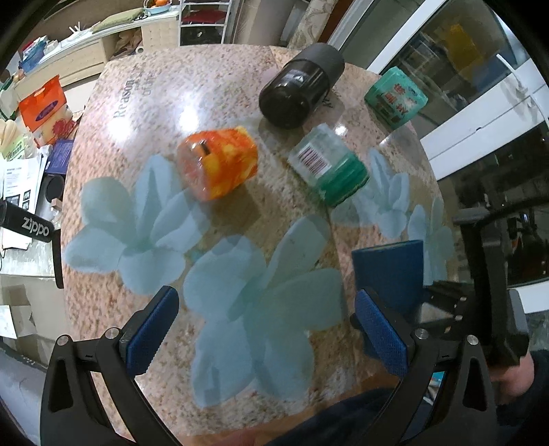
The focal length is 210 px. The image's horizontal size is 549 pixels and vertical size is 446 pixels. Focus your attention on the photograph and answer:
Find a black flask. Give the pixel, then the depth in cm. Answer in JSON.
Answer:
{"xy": [300, 91], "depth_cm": 20.1}

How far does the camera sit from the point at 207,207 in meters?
0.21

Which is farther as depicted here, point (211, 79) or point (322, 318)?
point (211, 79)

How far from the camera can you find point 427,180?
34.1 cm

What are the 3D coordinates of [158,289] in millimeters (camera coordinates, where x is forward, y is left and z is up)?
(181, 110, -60)

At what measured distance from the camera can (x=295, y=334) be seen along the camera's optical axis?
207 millimetres

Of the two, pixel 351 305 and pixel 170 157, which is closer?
pixel 170 157

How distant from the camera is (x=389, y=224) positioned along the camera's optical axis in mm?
277

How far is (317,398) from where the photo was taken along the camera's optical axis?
194mm

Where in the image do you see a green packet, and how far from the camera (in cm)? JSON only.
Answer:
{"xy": [395, 97], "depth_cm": 27.3}

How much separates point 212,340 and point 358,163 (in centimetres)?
23.4

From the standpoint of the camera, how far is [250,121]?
25.1 centimetres

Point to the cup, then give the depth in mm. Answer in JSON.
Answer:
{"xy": [389, 271], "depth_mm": 169}

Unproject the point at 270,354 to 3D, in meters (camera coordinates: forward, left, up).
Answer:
(0.195, 0.000, -0.134)

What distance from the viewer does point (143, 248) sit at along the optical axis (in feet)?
0.61

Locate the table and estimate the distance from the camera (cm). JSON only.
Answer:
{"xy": [165, 113], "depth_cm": 22.1}

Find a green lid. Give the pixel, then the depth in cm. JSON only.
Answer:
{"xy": [343, 181], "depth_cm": 19.7}

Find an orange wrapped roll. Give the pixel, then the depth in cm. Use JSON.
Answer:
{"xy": [218, 168], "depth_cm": 16.0}

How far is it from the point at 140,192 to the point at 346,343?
0.30 meters

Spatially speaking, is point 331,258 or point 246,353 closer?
point 246,353

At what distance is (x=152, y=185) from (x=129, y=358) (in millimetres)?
190

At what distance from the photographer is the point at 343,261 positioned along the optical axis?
0.791 feet

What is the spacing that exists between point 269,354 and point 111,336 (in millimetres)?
175
